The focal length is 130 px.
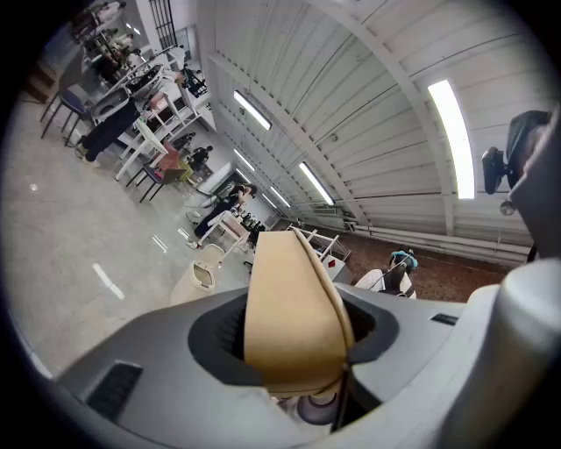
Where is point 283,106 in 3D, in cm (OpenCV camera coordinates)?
(-11.5, -216.0, 206.5)

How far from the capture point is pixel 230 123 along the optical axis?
3.751m

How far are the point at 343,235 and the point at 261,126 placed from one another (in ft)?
12.446

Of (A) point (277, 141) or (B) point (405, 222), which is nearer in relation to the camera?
(B) point (405, 222)

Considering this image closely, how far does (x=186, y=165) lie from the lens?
137.53 inches

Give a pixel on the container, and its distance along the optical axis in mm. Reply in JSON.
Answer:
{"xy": [288, 315], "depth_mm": 76}

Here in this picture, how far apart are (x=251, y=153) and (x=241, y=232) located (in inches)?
156.05

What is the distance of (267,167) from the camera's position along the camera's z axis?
491.7 centimetres

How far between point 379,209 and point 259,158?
14.414 feet

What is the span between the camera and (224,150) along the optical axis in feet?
16.472

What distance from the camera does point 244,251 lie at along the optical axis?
4.117 metres

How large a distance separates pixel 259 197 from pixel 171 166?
142.47 inches

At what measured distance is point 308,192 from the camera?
4367mm

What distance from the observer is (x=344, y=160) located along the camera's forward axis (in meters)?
2.248

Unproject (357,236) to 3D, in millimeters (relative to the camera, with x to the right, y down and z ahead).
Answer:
(1790, 442, 3269)

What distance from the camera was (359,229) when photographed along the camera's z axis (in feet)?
9.816

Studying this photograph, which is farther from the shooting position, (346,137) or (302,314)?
(346,137)

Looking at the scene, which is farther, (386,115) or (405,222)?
(405,222)
